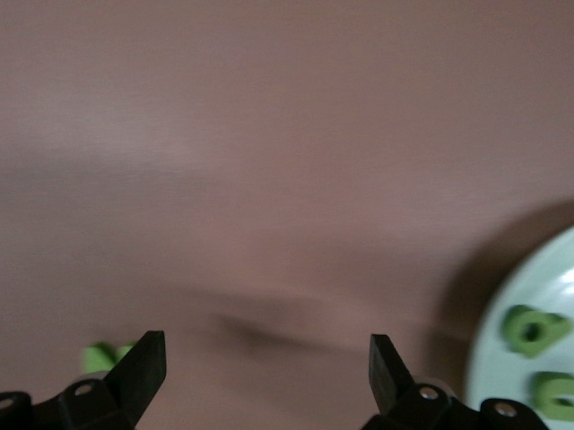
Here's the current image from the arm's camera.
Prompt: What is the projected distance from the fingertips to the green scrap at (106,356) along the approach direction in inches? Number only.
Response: 1.1

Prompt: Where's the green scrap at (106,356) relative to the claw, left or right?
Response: left

